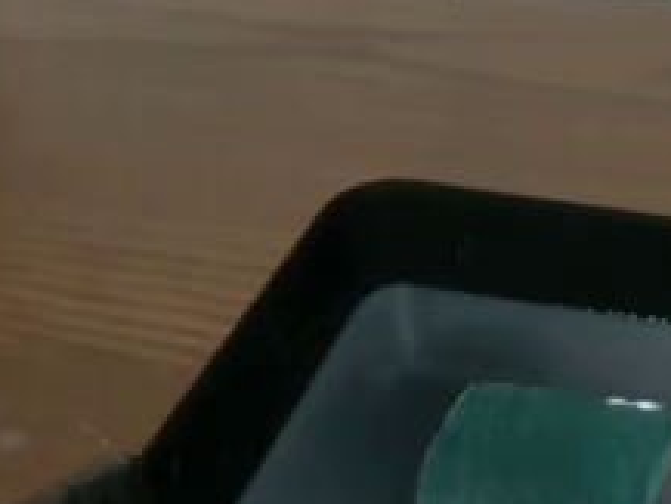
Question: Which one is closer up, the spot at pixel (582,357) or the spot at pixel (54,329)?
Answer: the spot at pixel (582,357)

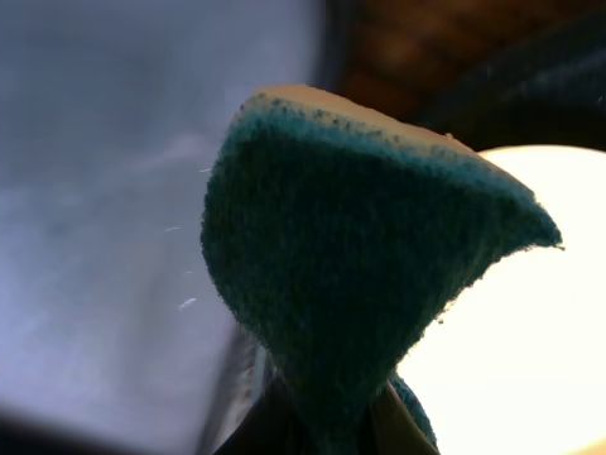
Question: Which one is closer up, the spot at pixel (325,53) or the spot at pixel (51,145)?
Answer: the spot at pixel (325,53)

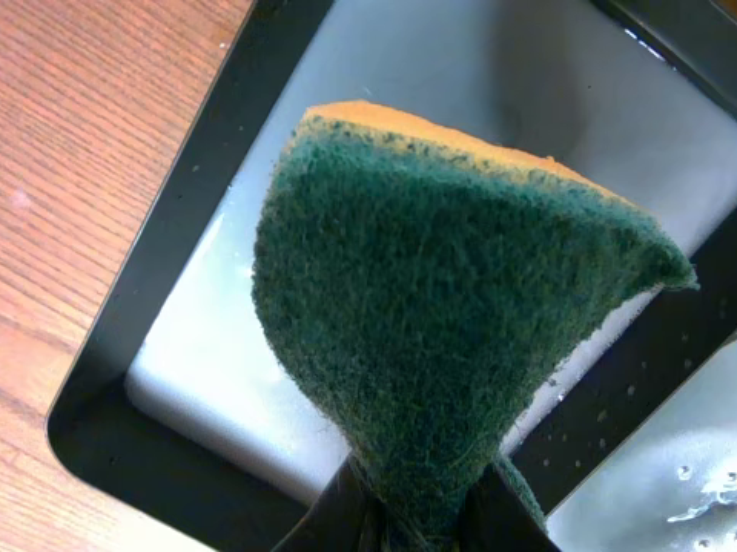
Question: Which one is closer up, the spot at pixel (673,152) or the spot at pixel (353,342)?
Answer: the spot at pixel (353,342)

